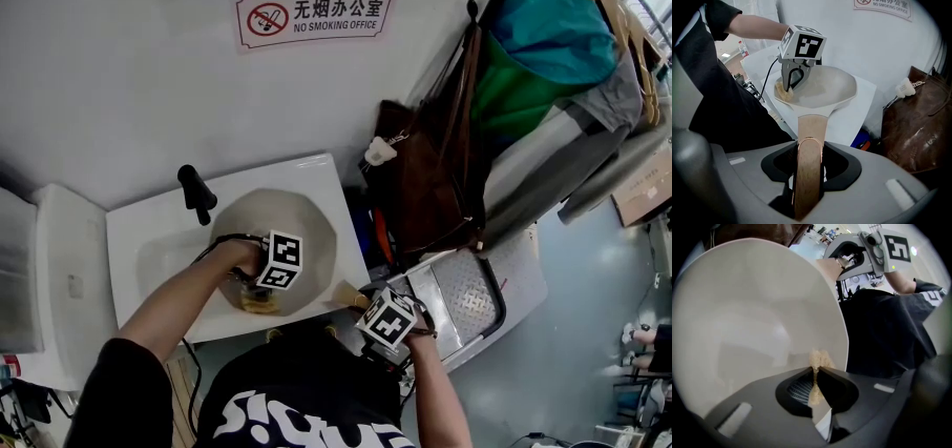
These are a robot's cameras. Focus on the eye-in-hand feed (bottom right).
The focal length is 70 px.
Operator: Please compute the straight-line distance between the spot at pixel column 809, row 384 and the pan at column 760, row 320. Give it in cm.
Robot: 14.4
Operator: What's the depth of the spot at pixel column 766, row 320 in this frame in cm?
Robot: 11.1
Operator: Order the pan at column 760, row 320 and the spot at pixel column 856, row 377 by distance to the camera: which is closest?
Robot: spot at pixel column 856, row 377
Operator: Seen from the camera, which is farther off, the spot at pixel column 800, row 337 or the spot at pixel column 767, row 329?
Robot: spot at pixel column 800, row 337
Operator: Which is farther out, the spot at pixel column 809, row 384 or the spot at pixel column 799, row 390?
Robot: spot at pixel column 809, row 384
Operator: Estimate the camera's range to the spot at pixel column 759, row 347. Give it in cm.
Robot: 10.2
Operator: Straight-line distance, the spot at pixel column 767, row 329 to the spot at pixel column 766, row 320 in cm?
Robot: 1.7
